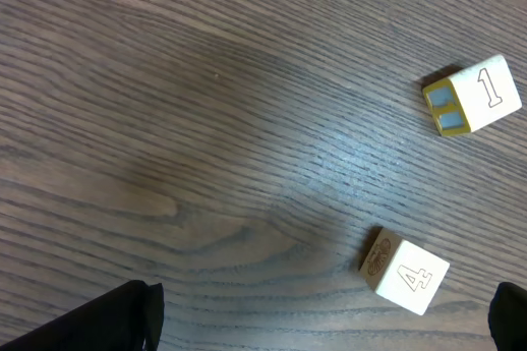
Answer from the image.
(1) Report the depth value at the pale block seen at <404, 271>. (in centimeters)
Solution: Depth: 16.3 cm.
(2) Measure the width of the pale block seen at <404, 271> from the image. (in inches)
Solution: Somewhere near 1.5 in.
